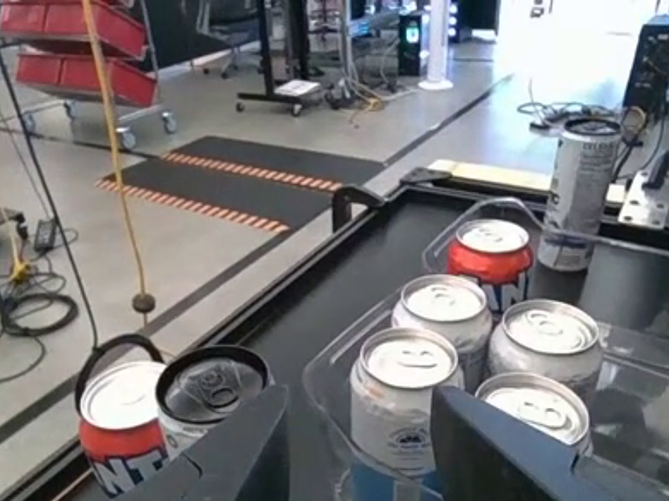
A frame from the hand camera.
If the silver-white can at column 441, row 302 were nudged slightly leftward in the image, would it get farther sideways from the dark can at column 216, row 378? No.
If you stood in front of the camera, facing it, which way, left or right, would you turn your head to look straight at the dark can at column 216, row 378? Right.
